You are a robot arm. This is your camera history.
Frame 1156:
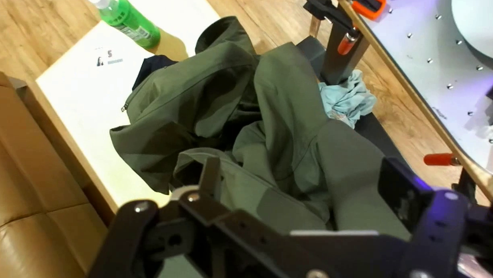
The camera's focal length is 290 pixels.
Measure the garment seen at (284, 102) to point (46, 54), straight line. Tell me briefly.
Straight-line distance, the garment seen at (284, 102) to point (46, 54): 144.3 centimetres.
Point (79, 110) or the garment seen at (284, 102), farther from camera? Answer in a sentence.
Between point (79, 110) and the garment seen at (284, 102), the more distant from the lens is point (79, 110).
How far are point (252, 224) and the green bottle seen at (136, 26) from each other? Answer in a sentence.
The vector from point (252, 224) to the green bottle seen at (136, 26) has a length of 66.2 centimetres.
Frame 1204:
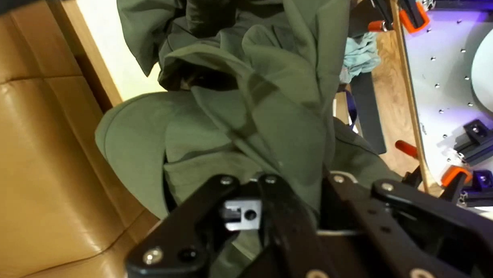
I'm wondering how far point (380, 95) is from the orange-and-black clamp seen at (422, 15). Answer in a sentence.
The segment joining the orange-and-black clamp seen at (422, 15) and point (380, 95) has a length of 81.5 centimetres.
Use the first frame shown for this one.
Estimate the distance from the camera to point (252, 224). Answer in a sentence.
Seen from the camera, point (252, 224) lies at a depth of 9.1 centimetres.
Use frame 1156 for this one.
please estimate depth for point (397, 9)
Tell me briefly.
Along the camera's viewing axis, point (397, 9) is 38.3 centimetres out.
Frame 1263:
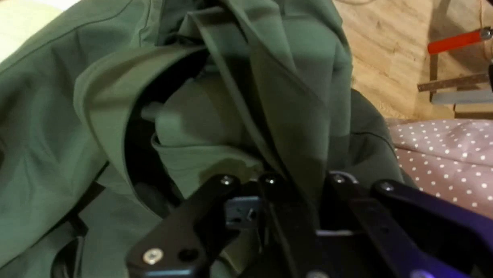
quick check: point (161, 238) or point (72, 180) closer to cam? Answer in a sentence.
Comparing point (161, 238) and point (72, 180), the smaller distance from the camera belongs to point (161, 238).
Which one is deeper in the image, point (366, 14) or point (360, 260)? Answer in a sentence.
From the camera's viewpoint, the farther of point (360, 260) and point (366, 14) is point (366, 14).
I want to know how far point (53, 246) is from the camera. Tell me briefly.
Along the camera's viewing axis, point (53, 246) is 30.0 centimetres out.
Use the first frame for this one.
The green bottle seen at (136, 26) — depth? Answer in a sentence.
From the lens, the green bottle seen at (136, 26) is about 64.4 centimetres away.
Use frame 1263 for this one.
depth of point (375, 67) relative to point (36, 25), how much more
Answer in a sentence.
The offset in depth of point (375, 67) relative to point (36, 25) is 95.5 centimetres.
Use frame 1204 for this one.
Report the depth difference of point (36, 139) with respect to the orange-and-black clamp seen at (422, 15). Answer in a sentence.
Depth-wise, point (36, 139) exceeds the orange-and-black clamp seen at (422, 15) by 48.5 centimetres.
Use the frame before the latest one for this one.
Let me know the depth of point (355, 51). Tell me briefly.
The z-distance from the camera to point (355, 51) is 94.7 centimetres.
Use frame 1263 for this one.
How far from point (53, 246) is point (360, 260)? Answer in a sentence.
The real-world distance between point (360, 260) and point (53, 246) is approximately 32.3 centimetres.
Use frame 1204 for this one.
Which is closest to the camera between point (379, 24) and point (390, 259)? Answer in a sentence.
When point (379, 24) and point (390, 259) are compared by distance to the camera, the closer is point (390, 259).
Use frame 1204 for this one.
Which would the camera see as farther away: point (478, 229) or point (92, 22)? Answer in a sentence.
Between point (478, 229) and point (92, 22), the more distant from the lens is point (92, 22).
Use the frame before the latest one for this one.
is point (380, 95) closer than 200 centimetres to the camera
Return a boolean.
true
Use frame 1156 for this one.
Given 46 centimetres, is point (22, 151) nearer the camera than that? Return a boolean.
false
